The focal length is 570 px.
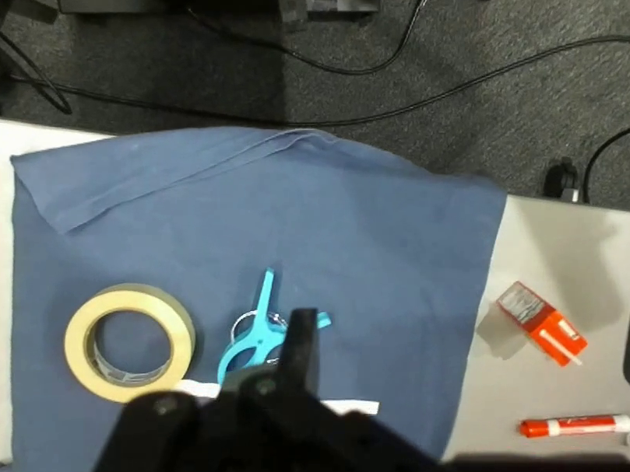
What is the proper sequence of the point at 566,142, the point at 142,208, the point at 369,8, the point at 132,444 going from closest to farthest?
1. the point at 132,444
2. the point at 142,208
3. the point at 369,8
4. the point at 566,142

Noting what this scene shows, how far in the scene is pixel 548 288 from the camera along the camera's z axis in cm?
56.1

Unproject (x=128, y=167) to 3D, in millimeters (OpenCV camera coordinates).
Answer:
(-165, -60, 524)

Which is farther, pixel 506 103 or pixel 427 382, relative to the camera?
pixel 506 103

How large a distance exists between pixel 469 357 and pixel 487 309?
5.7cm

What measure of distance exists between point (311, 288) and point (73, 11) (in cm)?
89.3

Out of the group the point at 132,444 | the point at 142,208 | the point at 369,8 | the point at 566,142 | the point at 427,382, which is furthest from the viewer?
the point at 566,142

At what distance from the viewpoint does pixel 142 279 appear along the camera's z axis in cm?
55.7

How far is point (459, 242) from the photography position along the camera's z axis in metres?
0.550

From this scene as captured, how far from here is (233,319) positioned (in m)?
0.569

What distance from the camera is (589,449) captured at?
60.9 cm

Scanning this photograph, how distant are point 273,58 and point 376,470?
122.0 cm

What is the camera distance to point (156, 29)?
48.21 inches

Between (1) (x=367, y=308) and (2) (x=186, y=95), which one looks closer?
(1) (x=367, y=308)

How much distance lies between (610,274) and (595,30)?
85.9cm

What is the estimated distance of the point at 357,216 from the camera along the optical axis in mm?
548

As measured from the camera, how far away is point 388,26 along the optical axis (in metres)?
1.206

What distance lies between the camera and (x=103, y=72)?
1247 millimetres

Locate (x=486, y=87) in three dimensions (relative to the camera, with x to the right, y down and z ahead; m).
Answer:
(0.372, -0.323, 1.226)

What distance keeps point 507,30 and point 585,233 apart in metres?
0.798

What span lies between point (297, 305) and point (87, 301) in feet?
0.651

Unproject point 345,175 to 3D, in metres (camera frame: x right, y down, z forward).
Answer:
(0.029, -0.057, 0.540)
